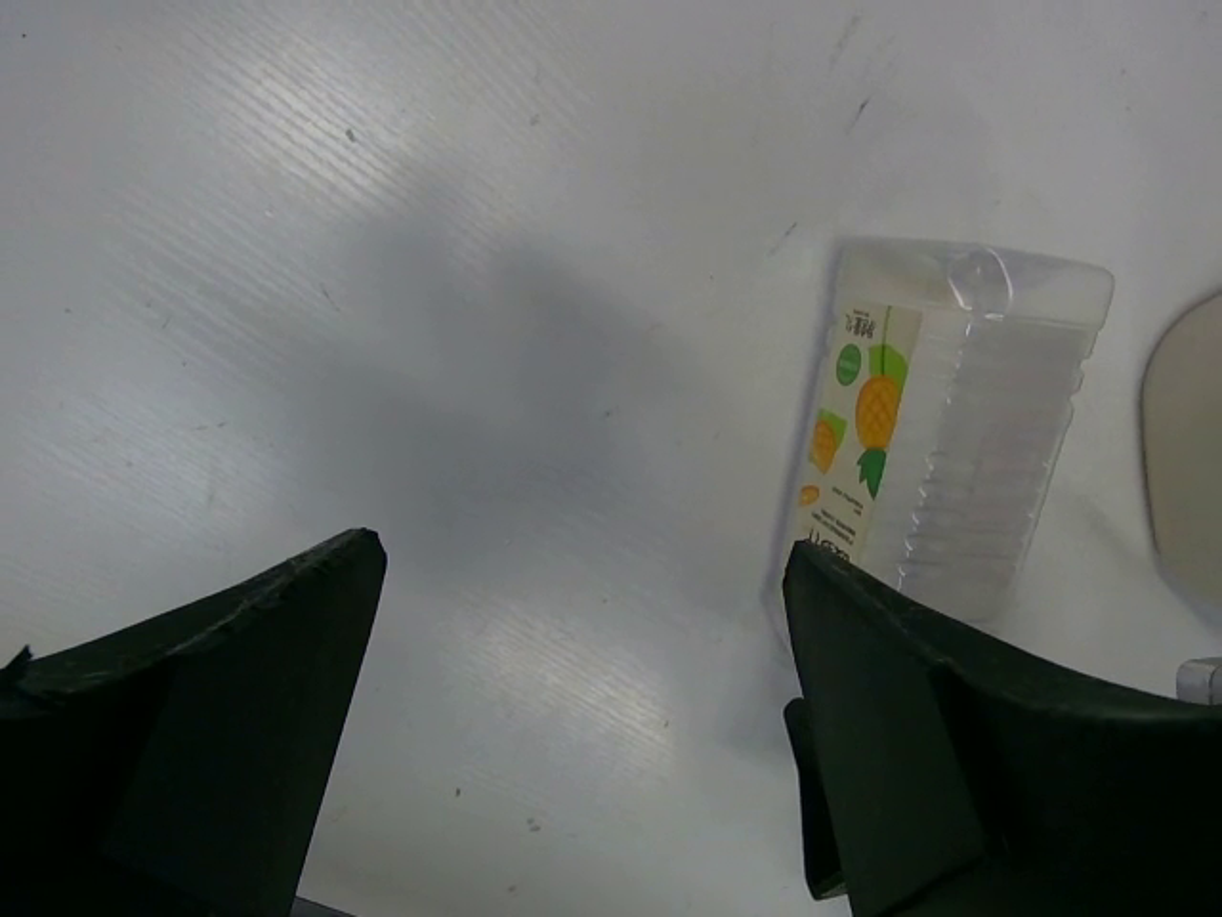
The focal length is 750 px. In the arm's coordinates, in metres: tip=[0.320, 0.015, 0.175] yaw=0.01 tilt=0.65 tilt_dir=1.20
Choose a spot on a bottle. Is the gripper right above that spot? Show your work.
Bottle: pixel (957, 348)
Where the gripper would land: (486, 398)
Gap right in the picture ≈ 0.213 m
Gap up in the picture ≈ 0.016 m
Picture right, in the arm's axes = (cos(yaw), sin(yaw)) = (cos(0.01), sin(0.01)) = (1.000, 0.010)
Picture up, in the arm's axes = (-sin(yaw), cos(yaw)) = (-0.010, 1.000)
Move = gap right × picture right + gap up × picture up = 0.213 × (1.000, 0.010) + 0.016 × (-0.010, 1.000) = (0.213, 0.018) m
New position = tip + move = (0.320, 0.015) + (0.213, 0.018) = (0.533, 0.033) m
Distance to move = √(0.213² + 0.018²) = 0.214 m
Lined up (within 0.02 m)? 0.214 ≥ 0.02, so no
